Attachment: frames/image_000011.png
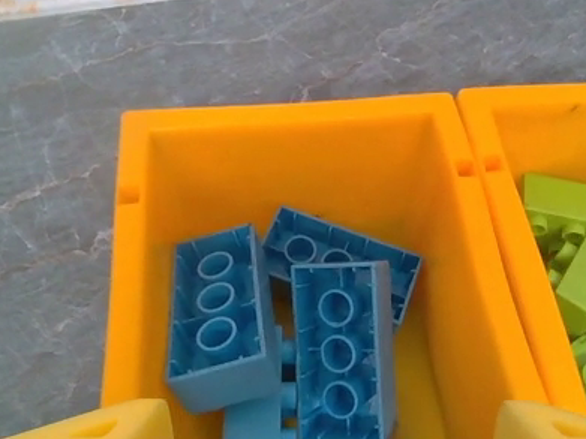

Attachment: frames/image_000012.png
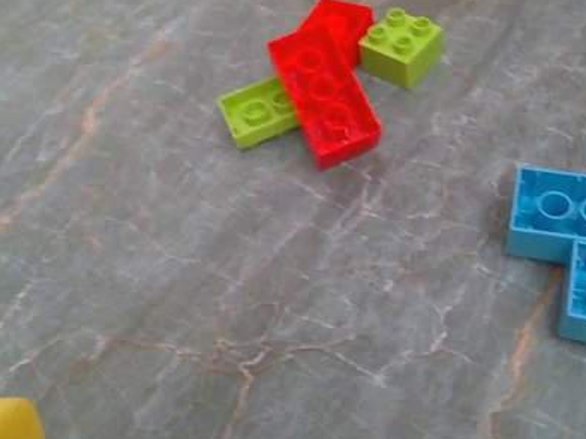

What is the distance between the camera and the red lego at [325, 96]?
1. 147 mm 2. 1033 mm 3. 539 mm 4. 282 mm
4
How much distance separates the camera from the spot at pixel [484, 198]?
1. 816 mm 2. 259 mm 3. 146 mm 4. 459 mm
2
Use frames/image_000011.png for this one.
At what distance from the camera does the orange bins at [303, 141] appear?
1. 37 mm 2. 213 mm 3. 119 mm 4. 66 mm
2
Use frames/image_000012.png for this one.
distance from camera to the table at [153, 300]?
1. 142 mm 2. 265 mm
2
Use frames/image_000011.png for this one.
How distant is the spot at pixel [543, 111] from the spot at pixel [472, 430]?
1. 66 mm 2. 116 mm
2
